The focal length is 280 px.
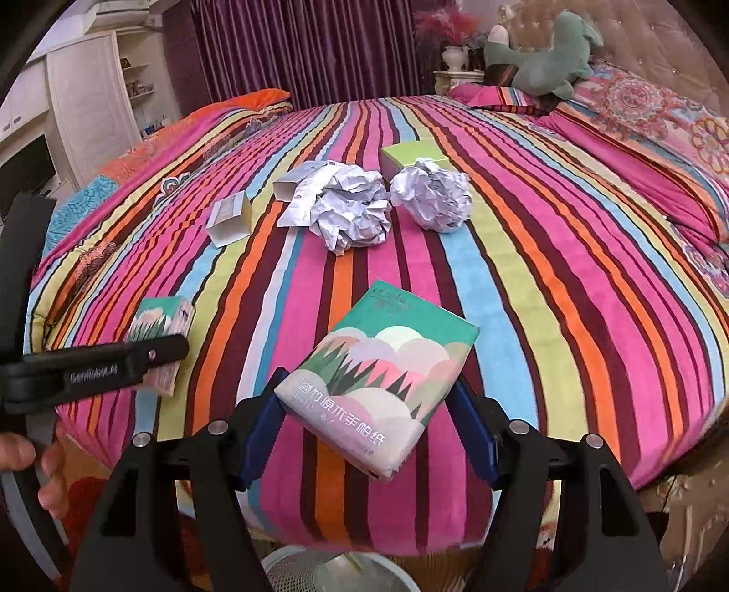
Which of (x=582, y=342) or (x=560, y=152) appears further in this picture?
(x=560, y=152)

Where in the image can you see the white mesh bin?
(337, 572)

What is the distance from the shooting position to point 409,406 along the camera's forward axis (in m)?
0.09

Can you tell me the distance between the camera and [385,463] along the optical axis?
0.08m

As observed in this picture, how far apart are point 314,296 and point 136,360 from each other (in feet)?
0.46

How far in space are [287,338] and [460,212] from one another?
0.569ft

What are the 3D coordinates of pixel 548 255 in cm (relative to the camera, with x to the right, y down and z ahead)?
(16.3, -4.1, 21.4)

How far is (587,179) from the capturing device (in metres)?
0.33

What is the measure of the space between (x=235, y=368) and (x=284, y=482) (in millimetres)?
87

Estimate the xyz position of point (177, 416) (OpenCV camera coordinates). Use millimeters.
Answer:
(-141, 86, 157)

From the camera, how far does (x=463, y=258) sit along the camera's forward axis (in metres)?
0.22

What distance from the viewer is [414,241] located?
9.70 inches

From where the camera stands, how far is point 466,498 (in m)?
0.11

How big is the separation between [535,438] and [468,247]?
194 millimetres

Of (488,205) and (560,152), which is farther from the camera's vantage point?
(560,152)

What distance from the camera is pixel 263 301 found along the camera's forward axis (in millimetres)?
220

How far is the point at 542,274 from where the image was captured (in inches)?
7.83

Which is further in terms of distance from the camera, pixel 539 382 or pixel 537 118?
pixel 537 118
